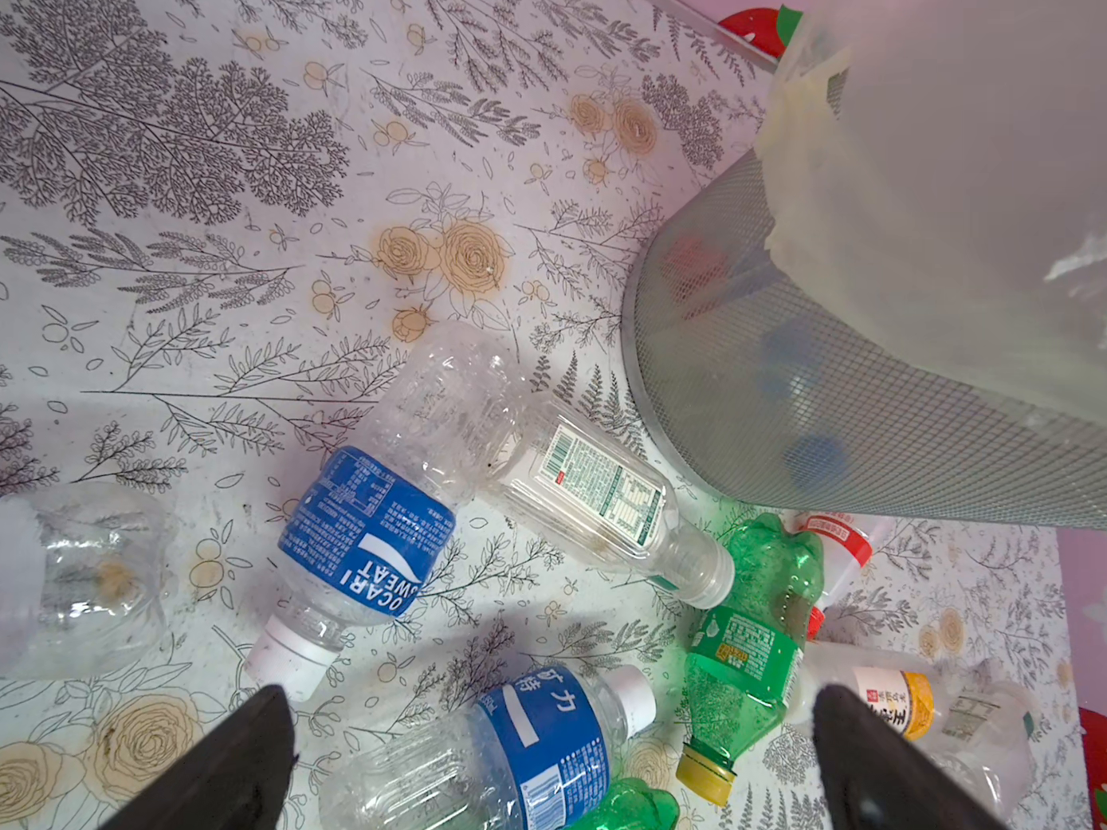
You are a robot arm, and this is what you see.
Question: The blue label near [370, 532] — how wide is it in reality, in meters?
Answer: The blue label near [370, 532] is approximately 0.058 metres in width.

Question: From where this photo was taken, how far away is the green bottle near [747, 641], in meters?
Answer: The green bottle near [747, 641] lies at roughly 0.316 metres from the camera.

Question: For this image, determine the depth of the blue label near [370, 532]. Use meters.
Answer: The blue label near [370, 532] is at a depth of 0.214 metres.

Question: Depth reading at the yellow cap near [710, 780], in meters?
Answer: In camera coordinates, the yellow cap near [710, 780] has a depth of 0.304 metres.

